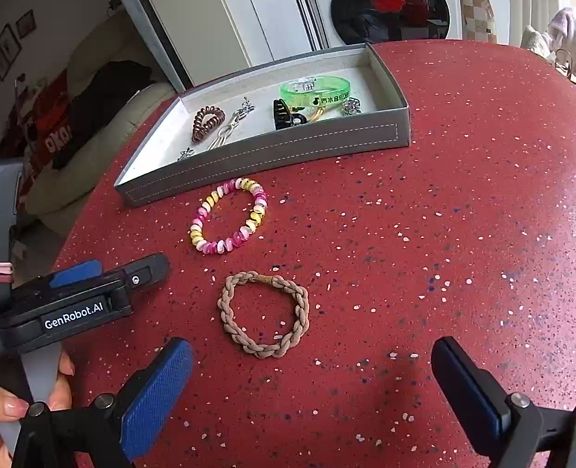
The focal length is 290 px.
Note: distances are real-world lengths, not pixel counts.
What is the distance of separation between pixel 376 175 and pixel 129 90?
1308 millimetres

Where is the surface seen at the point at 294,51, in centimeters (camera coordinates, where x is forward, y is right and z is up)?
(113.0, 1.3, 85.4)

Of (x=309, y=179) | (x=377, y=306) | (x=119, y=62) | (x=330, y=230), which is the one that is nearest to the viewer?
(x=377, y=306)

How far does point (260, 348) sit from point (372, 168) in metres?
0.15

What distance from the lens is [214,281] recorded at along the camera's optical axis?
0.615ft

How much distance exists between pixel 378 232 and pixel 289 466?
142 mm

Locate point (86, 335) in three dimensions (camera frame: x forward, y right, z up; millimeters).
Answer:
(201, -188, -87)

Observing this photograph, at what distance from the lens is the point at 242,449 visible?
114mm

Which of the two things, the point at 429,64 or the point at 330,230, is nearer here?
the point at 330,230

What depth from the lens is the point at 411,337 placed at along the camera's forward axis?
0.411ft

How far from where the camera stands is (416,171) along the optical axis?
0.19 m

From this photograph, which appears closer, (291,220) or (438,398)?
(438,398)

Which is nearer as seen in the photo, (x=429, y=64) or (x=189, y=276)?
(x=189, y=276)

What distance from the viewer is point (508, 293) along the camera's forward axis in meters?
0.12

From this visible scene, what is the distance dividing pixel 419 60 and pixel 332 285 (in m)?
0.36

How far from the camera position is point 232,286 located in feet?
0.56

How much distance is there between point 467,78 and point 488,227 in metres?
0.24

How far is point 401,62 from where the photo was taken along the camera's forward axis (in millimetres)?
322

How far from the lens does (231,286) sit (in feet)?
0.56

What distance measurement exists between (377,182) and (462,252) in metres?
0.08

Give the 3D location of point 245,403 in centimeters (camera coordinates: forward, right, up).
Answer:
(13.0, -2.4, -8.9)

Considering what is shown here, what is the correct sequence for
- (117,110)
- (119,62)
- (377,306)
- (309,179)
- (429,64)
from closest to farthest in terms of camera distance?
1. (377,306)
2. (309,179)
3. (429,64)
4. (117,110)
5. (119,62)

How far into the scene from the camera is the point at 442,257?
0.14 meters
